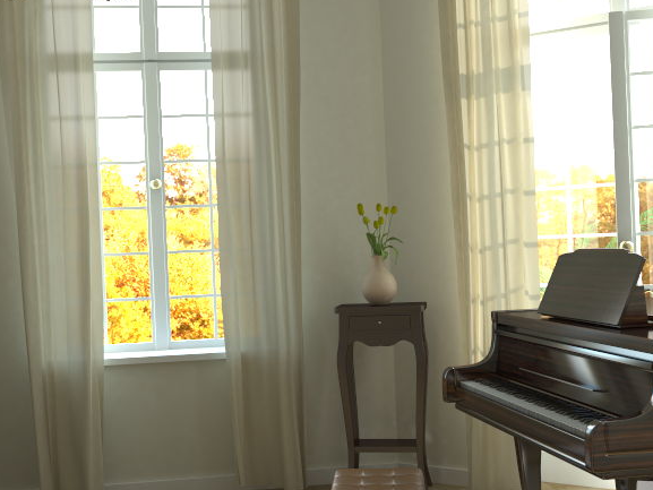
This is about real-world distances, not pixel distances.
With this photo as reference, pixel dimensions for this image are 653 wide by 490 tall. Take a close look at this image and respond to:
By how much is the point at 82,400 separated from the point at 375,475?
230cm

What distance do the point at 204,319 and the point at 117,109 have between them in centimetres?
145

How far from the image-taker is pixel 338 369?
587 centimetres

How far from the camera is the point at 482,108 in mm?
5759

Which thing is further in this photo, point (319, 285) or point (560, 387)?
point (319, 285)

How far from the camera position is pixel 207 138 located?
6.43m

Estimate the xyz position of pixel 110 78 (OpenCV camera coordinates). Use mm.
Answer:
(-1372, -1056, 6318)

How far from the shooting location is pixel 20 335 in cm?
590

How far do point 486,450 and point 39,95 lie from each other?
130 inches

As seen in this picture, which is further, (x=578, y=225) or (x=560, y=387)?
(x=578, y=225)

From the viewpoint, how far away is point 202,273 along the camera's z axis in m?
6.43

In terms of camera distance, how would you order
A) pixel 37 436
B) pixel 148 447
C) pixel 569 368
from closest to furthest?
pixel 569 368
pixel 37 436
pixel 148 447

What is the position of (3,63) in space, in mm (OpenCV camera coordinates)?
(-1861, -1045, 5720)

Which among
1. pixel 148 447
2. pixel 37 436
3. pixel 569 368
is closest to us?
pixel 569 368

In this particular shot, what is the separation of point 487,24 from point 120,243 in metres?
2.61

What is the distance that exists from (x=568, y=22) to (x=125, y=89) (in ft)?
9.01

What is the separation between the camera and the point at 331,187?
20.6 ft

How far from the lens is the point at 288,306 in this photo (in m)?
6.00

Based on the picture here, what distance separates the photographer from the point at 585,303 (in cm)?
392

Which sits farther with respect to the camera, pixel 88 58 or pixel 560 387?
pixel 88 58

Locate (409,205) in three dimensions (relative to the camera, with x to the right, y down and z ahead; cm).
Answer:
(51, -25, 626)

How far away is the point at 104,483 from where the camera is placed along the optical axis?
599 centimetres

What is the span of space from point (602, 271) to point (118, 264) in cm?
340
